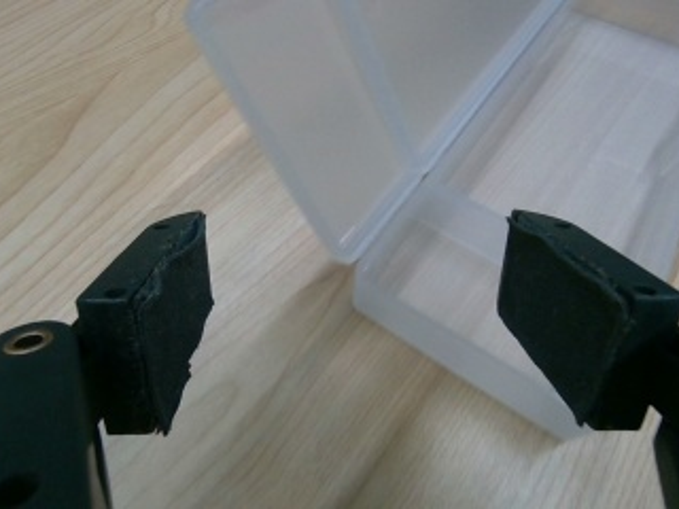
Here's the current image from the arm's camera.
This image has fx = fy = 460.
Question: Report the depth value at the spot at pixel (x=37, y=225). In millimetres, please. Just the number.
Answer: 149

Question: how far the spot at pixel (x=516, y=153) from the spot at pixel (x=540, y=274)
In millimetres, please. Just the number.
Answer: 110

Question: Find the distance between the spot at pixel (x=516, y=153) and the camera. In millimetres, please. Just the number.
Answer: 181

